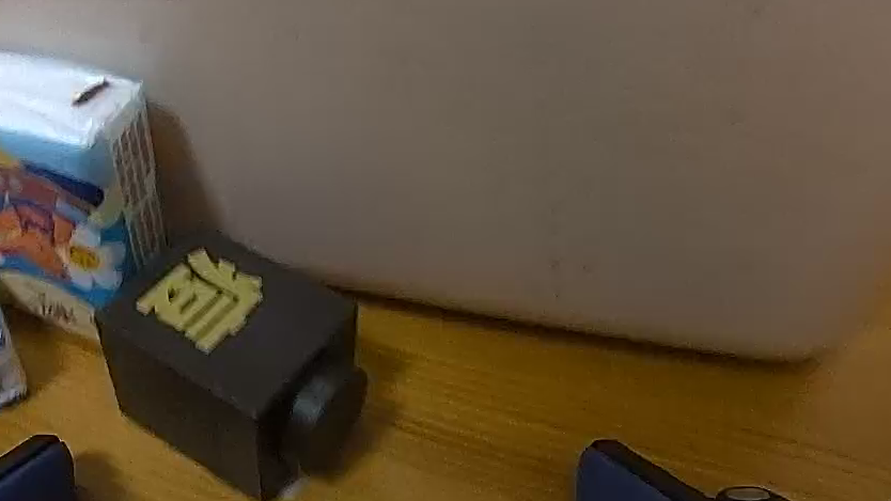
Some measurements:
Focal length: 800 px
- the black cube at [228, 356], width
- Maybe 5.2 centimetres.
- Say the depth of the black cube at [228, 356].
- Maybe 13.8 centimetres.
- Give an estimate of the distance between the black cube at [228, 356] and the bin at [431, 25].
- They're about 6.6 centimetres apart.
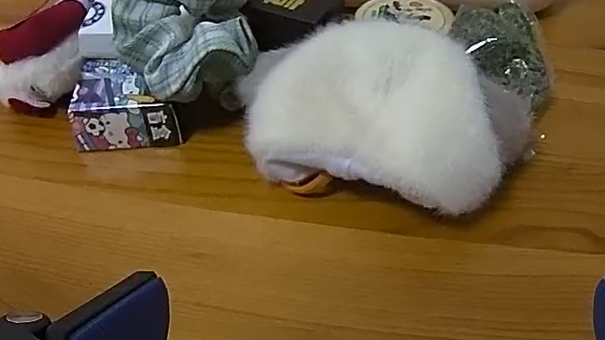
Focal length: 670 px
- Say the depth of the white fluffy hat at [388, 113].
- Maybe 25.0 centimetres.
